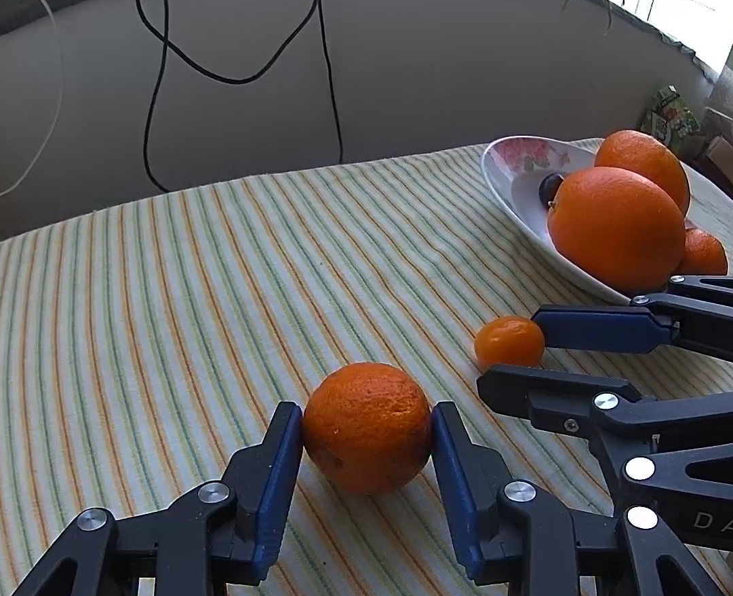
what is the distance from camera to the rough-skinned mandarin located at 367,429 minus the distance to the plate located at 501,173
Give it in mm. -136
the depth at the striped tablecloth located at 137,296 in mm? 164
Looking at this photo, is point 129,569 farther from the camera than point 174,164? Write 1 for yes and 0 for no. 0
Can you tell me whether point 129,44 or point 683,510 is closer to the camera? point 683,510
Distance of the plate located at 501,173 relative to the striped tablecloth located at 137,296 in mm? 210
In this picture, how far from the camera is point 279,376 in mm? 150
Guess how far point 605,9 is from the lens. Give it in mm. 485
